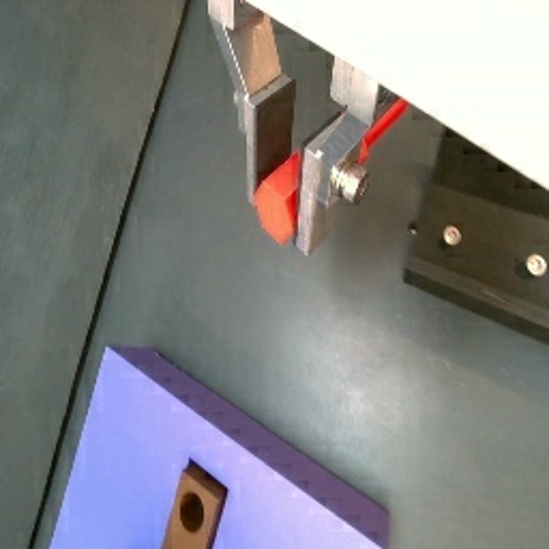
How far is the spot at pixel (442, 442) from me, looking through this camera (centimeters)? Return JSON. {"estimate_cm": 22.7}
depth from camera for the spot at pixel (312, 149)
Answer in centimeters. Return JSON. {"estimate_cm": 11.6}
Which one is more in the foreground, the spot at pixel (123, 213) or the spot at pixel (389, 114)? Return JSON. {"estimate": "spot at pixel (389, 114)"}
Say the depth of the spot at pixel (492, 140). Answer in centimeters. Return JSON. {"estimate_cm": 6.4}
